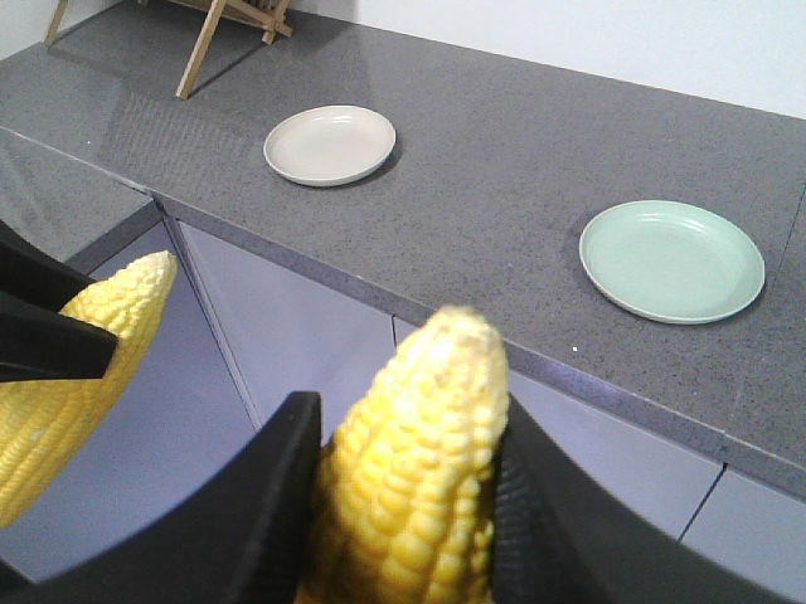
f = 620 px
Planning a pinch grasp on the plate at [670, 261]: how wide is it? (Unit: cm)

19.2 centimeters

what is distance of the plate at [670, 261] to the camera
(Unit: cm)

72.5 centimeters

